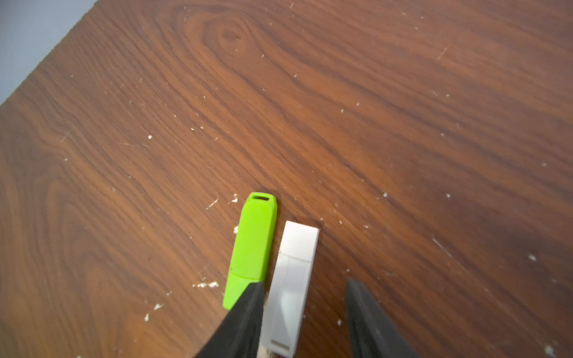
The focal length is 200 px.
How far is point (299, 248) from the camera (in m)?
0.102
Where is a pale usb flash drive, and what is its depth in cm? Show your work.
Pixel: (293, 269)
Edge pixels: (271, 286), (306, 293)
Apparent size = sqrt((306 - 271)^2 + (293 - 286)^2) = 36 px
Real size ≈ 1.8 cm
Distance from the camera = focal length * real size / apparent size = 200 * 1.8 / 36 = 10.0 cm
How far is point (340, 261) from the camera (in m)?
0.100
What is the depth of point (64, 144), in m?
0.168
